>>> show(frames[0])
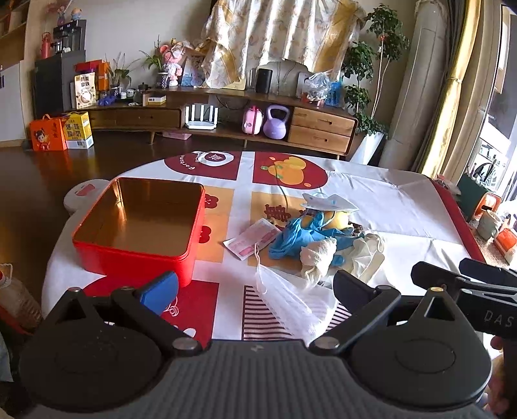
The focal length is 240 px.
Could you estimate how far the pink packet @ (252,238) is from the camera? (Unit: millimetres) 419 mm.
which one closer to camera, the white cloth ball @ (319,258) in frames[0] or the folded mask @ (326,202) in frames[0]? The white cloth ball.
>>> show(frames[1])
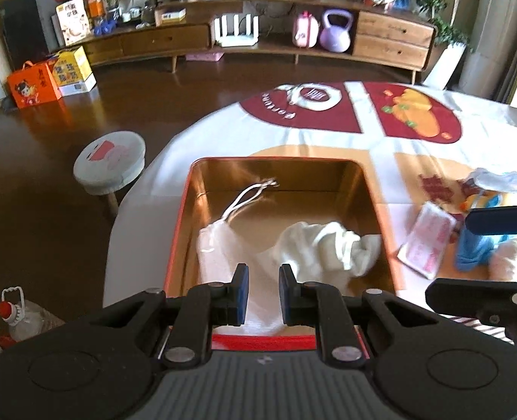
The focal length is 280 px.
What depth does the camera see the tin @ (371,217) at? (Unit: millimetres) 259 mm.
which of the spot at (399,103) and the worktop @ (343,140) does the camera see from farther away The spot at (399,103).
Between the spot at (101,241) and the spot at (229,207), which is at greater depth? The spot at (101,241).
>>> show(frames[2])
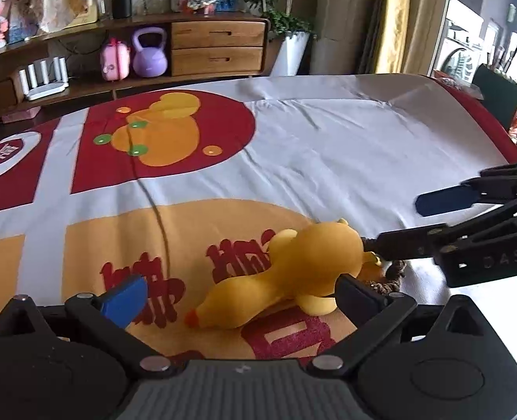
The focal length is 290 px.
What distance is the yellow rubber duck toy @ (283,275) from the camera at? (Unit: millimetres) 158 mm.
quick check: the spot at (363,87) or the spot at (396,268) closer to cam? The spot at (396,268).
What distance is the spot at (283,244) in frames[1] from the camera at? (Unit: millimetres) 245 mm.
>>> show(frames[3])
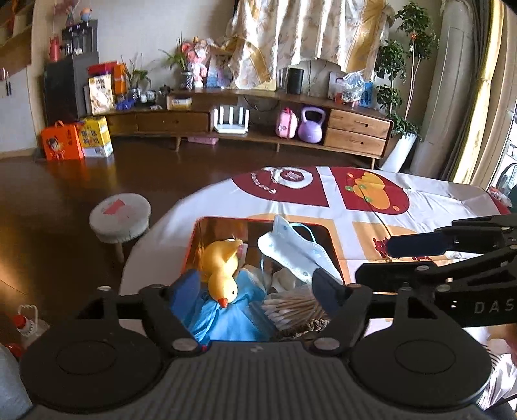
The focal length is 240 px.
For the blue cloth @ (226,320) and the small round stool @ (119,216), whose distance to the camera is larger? The small round stool.
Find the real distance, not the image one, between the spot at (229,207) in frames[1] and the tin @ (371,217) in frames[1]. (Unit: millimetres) 148 mm.
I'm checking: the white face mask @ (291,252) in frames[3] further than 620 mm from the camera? No.
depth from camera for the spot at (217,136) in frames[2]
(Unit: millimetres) 315 mm.
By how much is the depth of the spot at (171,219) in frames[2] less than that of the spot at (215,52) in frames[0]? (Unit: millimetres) 1306 mm.
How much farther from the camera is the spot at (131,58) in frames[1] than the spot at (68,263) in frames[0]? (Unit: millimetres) 1208 mm.
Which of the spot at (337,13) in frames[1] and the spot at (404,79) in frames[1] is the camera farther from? The spot at (404,79) in frames[1].
